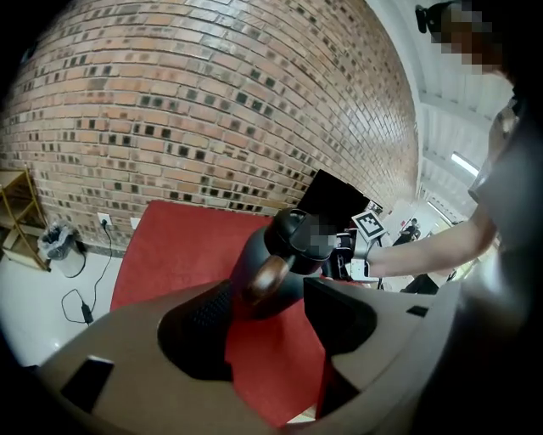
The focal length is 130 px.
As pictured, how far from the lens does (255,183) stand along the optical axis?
73.3cm

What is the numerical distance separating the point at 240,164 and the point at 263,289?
62.7 centimetres

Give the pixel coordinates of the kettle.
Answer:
(285, 245)

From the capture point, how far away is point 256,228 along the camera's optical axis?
0.488 m

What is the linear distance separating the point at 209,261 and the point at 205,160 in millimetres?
477

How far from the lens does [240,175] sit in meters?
0.670

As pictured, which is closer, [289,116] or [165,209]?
[165,209]

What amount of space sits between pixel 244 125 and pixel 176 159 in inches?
13.94

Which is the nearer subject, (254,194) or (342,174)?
(254,194)

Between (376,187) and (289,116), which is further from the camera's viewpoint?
(376,187)

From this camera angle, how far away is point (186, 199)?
0.628 m

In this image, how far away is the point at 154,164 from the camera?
458 millimetres

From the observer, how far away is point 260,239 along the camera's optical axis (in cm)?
18.3

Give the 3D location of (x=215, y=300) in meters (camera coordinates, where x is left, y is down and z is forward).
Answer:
(0.030, 0.051, 0.063)

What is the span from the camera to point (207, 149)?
52.4 cm

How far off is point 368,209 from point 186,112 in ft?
3.222

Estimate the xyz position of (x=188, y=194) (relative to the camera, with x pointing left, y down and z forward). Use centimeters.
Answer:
(41.8, -10.0, 61.8)

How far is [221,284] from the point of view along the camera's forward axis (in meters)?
0.079
